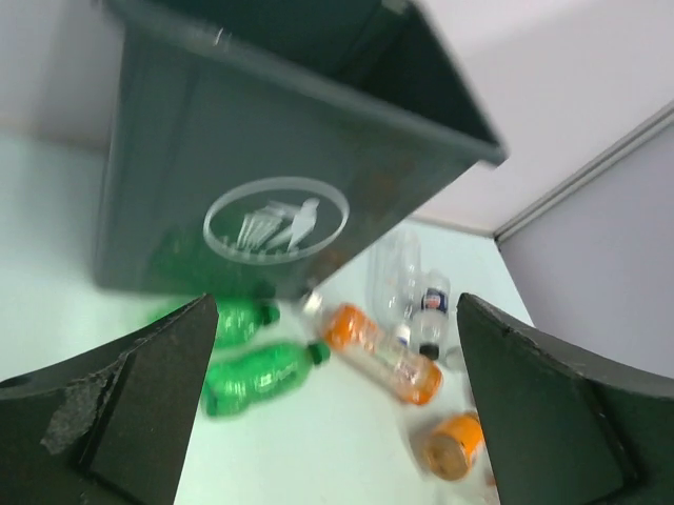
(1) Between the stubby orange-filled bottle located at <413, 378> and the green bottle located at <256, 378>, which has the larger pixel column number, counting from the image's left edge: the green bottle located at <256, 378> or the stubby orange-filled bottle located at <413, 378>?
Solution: the stubby orange-filled bottle
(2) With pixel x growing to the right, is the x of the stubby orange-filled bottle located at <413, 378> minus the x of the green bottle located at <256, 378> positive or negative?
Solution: positive
